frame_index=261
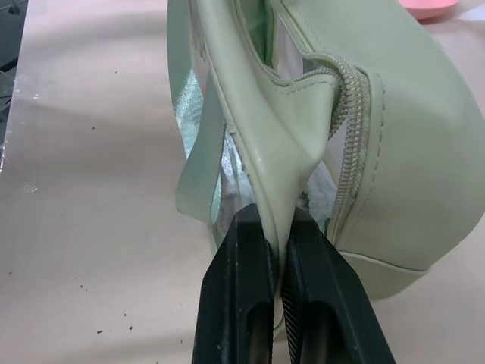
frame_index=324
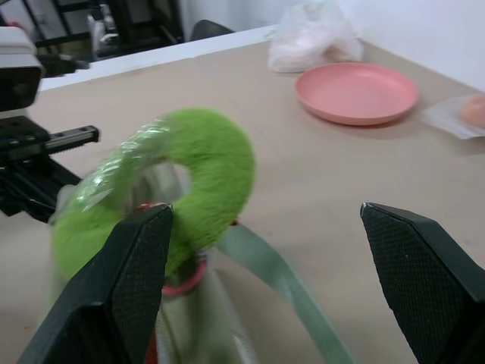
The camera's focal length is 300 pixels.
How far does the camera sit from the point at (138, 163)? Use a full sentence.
The camera is separated from the point at (138, 163) by 0.113 m.
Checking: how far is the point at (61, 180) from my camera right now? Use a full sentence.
The point at (61, 180) lies at roughly 0.183 m from the camera.
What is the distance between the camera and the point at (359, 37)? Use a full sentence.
Measured from the camera, the point at (359, 37) is 0.681 m away.
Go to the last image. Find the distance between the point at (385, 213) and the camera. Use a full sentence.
From the lens, the point at (385, 213) is about 0.088 m away.
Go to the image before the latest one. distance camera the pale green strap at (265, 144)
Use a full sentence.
The pale green strap at (265, 144) is at a depth of 0.073 m.
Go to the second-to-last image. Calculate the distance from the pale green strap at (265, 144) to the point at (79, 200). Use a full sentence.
In the real scene, the pale green strap at (265, 144) and the point at (79, 200) are separated by 0.200 m, point to point.
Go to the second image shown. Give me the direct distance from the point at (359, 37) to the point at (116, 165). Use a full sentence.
The distance separating the point at (359, 37) and the point at (116, 165) is roughly 0.734 m.
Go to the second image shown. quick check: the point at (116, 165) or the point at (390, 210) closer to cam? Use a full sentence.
Of the point at (116, 165) and the point at (390, 210), the shallower in depth is the point at (390, 210).
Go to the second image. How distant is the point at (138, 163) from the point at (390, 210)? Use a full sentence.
The point at (138, 163) lies at a distance from the point at (390, 210) of about 0.088 m.
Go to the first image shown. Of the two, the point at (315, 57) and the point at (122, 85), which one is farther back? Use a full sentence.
Of the point at (315, 57) and the point at (122, 85), the one with the larger depth is the point at (122, 85).
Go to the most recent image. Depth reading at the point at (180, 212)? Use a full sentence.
From where the picture was taken, the point at (180, 212) is about 0.108 m away.
